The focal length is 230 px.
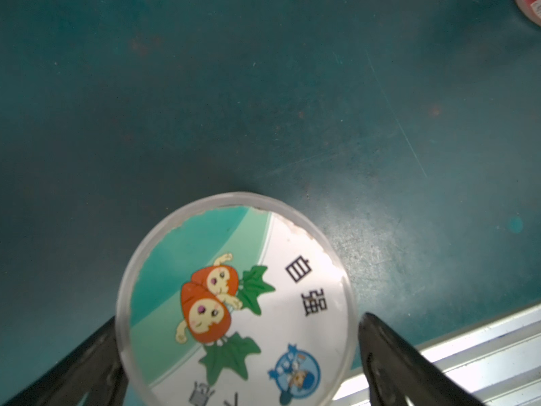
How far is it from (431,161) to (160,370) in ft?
0.644

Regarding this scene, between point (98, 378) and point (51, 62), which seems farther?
point (51, 62)

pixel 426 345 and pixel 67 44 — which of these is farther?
pixel 426 345

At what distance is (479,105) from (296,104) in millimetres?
130

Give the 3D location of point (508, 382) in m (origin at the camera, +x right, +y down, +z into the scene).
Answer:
(0.169, 0.121, 0.187)

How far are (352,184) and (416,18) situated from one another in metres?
0.117

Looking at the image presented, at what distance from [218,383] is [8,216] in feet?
0.614

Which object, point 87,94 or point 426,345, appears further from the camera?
point 426,345

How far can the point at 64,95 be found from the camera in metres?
0.142

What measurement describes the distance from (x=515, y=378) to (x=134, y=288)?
0.264m

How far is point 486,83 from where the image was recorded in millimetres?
175

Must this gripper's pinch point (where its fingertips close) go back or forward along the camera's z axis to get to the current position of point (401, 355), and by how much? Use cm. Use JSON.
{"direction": "back", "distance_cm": 1.8}

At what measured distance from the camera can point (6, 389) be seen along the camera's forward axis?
5.84 inches

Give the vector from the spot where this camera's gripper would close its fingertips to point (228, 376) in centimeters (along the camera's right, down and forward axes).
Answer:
(-0.4, 0.6, -2.1)

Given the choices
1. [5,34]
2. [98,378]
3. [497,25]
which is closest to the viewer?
[98,378]

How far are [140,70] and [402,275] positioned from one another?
0.231 metres

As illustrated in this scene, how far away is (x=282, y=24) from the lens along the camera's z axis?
15.7cm

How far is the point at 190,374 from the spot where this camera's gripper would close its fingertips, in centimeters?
2.8

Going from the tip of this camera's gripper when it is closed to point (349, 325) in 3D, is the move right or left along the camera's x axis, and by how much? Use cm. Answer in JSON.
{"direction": "right", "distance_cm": 3.9}

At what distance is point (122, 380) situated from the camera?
0.268 ft

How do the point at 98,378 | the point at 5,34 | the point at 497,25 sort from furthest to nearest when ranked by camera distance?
the point at 497,25
the point at 5,34
the point at 98,378

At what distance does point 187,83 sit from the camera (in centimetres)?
15.2

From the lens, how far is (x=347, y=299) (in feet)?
0.291

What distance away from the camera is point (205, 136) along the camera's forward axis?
0.155 metres

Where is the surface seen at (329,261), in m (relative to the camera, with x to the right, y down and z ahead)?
(0.021, 0.020, 0.088)

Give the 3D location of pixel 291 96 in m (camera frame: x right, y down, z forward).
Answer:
(0.014, -0.070, 0.160)

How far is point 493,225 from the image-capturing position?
7.12 inches
